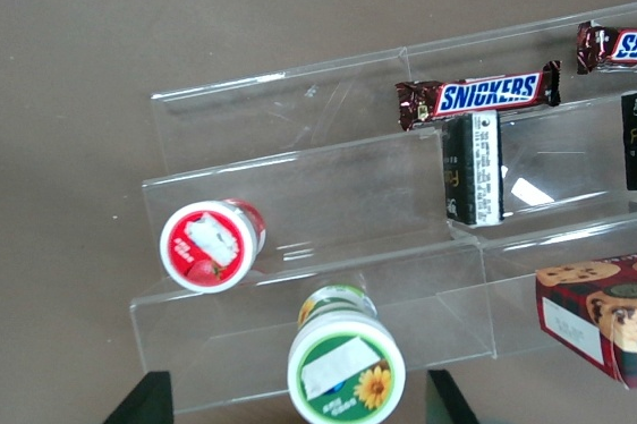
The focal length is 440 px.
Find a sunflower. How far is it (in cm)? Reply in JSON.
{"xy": [372, 389], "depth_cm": 20.1}
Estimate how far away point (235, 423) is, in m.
0.445
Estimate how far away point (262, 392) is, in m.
0.290
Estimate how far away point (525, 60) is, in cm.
41.7
